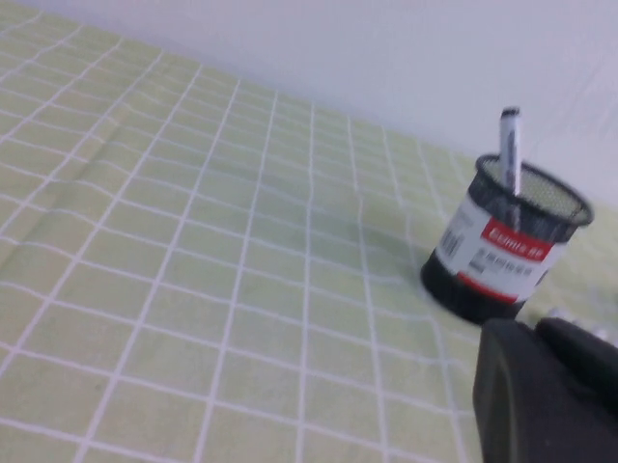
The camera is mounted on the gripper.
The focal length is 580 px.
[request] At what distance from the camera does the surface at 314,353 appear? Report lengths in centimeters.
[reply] 35.0 cm.
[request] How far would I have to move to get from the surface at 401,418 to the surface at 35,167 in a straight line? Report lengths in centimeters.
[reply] 29.9 cm.
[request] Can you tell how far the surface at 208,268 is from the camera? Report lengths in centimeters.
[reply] 38.3 cm.
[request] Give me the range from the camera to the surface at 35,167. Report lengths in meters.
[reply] 0.415 m.
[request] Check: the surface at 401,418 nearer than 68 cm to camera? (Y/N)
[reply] Y.
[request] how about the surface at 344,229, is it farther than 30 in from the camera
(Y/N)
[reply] N.
